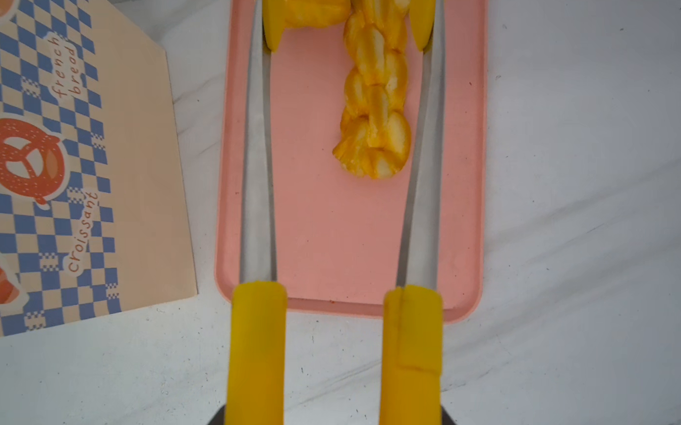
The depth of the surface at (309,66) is 0.366 m.
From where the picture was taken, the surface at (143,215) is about 0.306 m away.
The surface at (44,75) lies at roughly 0.244 m from the camera.
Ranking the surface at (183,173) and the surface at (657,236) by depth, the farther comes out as the surface at (183,173).
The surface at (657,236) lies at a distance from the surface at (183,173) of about 0.472 m.
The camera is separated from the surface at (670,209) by 0.299 m.
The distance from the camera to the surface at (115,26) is 0.323 m.
